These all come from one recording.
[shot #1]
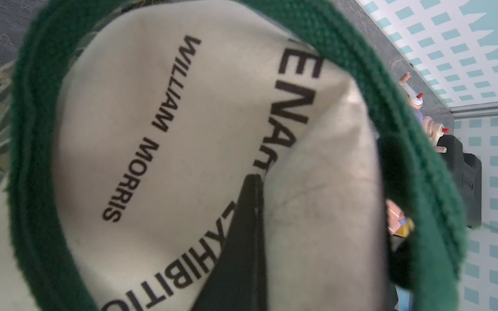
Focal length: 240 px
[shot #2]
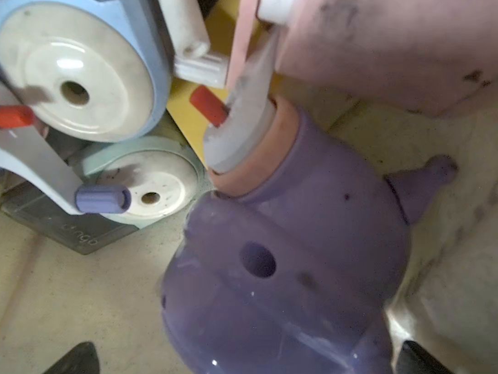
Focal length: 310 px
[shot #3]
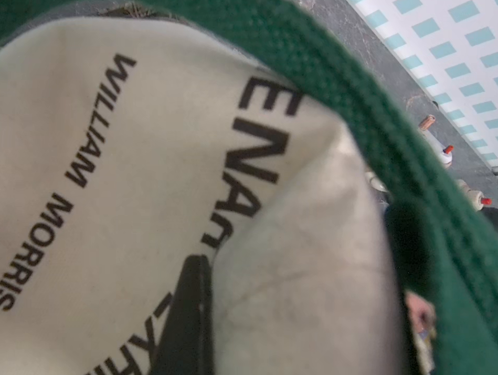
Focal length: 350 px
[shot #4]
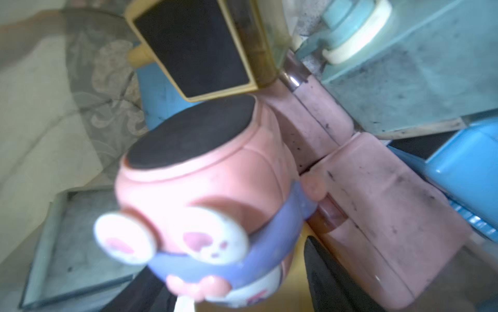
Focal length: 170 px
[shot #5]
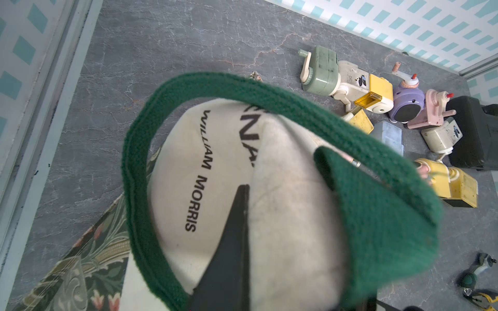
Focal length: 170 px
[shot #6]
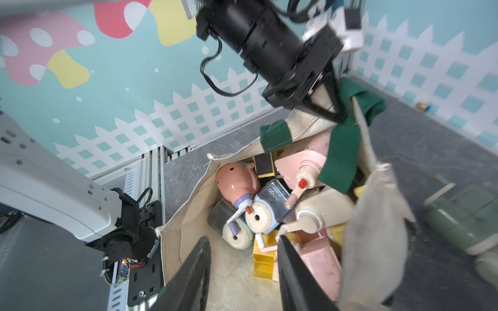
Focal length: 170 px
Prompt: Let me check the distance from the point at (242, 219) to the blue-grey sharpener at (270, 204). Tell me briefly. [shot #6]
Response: My estimate is 2.4 inches.

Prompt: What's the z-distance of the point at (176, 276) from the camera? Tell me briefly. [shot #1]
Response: About 4.1 inches.

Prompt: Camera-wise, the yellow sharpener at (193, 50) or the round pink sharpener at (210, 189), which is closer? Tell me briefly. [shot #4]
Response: The round pink sharpener is nearer.

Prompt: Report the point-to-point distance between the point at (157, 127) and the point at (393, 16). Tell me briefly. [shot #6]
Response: It comes to 29.3 inches.

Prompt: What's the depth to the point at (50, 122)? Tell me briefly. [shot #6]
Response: About 18.3 inches.

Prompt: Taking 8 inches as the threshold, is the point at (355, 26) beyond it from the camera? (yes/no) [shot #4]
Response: No.

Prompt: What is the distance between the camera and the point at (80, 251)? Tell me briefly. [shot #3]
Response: 3.9 inches.

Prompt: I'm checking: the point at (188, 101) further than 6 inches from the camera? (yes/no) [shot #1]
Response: No.

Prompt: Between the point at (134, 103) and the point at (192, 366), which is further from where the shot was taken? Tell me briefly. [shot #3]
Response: The point at (134, 103).

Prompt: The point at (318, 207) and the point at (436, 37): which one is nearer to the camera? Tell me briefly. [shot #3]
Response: Pretty sure it's the point at (318, 207).

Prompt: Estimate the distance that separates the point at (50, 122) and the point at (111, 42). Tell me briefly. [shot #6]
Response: They're about 10.7 inches apart.

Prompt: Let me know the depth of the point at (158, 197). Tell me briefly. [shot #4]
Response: It's roughly 2.0 inches from the lens.

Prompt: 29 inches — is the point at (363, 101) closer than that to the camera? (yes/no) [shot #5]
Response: Yes.

